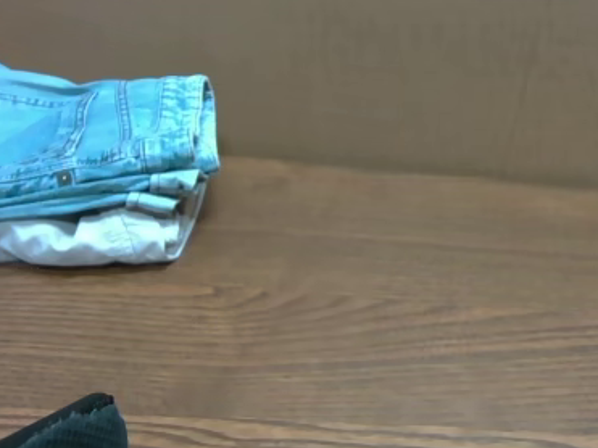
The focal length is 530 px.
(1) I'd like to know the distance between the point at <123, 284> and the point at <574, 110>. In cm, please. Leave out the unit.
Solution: 51
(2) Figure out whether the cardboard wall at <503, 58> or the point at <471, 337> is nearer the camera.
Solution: point at <471, 337>
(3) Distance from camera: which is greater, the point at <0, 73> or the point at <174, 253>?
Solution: point at <0, 73>
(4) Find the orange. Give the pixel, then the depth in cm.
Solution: Not in view
